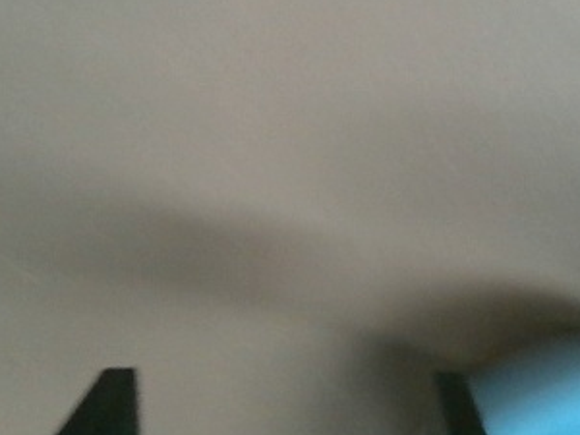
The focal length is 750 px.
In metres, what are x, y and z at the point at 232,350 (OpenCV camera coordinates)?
(-0.017, 0.041, 0.237)

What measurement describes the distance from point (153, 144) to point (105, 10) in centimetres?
4.0

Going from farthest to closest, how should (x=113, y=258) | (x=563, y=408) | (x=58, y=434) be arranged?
1. (x=113, y=258)
2. (x=563, y=408)
3. (x=58, y=434)

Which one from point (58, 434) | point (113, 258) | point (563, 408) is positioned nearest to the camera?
point (58, 434)

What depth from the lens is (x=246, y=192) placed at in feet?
0.731

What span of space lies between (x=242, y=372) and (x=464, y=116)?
0.104 metres

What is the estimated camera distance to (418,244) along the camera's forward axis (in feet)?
0.739

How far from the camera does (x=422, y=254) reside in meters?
0.226

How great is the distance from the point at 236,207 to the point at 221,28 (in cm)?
5.3

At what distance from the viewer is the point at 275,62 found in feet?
0.694

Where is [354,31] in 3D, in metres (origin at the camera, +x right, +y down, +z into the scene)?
(0.018, -0.053, 0.208)

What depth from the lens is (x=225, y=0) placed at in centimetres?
20.7

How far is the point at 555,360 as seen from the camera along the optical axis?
0.737 feet

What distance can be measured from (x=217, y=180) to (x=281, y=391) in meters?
0.070

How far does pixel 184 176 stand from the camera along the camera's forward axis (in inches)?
8.74

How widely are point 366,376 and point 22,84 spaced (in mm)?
135

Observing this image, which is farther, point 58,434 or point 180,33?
point 180,33

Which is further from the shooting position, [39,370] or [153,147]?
[39,370]

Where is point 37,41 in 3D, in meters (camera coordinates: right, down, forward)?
(-0.072, -0.050, 0.213)

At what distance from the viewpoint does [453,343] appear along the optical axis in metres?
0.234

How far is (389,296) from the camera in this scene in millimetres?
230
